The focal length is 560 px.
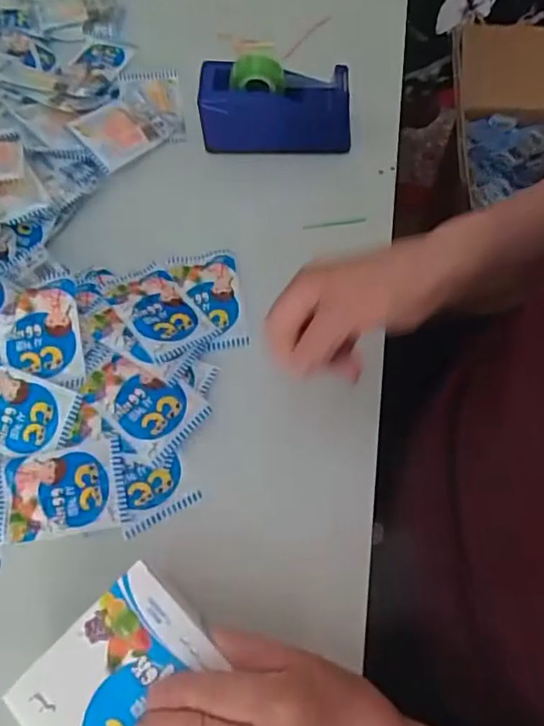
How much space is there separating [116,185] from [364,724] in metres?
0.51

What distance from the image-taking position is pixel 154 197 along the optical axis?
0.60m

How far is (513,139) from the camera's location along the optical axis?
29.23 inches

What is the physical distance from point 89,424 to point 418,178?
119.7cm

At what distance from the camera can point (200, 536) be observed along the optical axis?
1.453 feet

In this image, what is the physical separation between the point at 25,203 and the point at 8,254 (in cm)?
5.0

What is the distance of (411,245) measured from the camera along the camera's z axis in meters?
0.37

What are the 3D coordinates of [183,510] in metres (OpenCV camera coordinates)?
(-0.068, 0.113, 0.440)

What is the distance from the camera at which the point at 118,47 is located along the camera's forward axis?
25.80 inches

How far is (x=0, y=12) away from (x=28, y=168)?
284 mm

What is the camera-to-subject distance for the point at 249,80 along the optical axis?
0.53 metres

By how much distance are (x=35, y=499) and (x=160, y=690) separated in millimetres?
180

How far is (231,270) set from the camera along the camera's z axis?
0.52 m

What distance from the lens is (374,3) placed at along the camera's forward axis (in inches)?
33.15

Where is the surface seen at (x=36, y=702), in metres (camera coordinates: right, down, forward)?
(-0.133, 0.192, 0.329)

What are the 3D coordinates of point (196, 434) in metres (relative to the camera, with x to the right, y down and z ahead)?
(-0.060, 0.057, 0.455)

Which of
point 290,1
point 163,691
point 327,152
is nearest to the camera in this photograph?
point 163,691

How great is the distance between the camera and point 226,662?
0.33 metres

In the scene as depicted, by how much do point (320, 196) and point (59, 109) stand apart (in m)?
0.28

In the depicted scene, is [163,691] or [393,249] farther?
[393,249]

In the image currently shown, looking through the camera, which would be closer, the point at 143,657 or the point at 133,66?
the point at 143,657

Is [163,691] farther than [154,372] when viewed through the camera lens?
No

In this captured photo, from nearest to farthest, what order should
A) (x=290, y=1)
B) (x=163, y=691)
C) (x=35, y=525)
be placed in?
(x=163, y=691)
(x=35, y=525)
(x=290, y=1)
